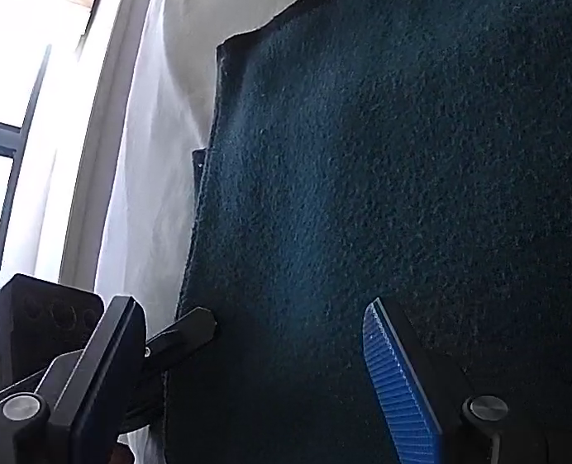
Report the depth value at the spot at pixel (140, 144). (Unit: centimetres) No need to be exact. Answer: Approximately 49 centimetres.
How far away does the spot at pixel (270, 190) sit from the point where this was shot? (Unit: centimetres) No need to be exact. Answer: Approximately 24 centimetres.
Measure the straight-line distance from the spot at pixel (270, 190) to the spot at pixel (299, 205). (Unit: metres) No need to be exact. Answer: Approximately 0.03 metres.
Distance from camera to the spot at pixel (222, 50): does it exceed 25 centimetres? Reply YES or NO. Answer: YES.
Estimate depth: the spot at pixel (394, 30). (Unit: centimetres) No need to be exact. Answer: Approximately 18 centimetres.
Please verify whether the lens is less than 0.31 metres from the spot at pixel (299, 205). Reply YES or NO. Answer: YES.
